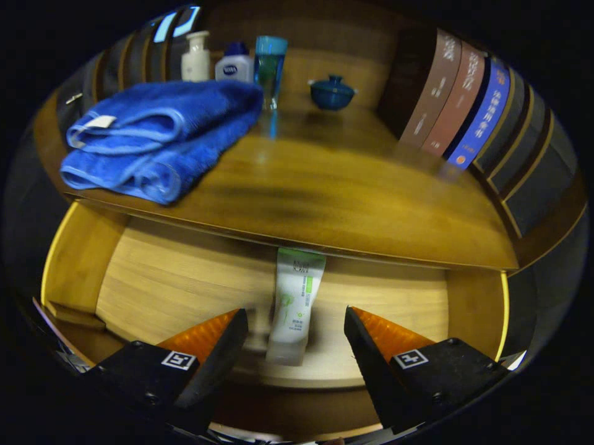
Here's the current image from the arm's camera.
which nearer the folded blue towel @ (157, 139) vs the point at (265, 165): The folded blue towel @ (157, 139)
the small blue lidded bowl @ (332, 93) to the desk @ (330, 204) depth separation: 0.08 m
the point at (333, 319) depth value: 0.19 m
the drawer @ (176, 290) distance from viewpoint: 0.19 m
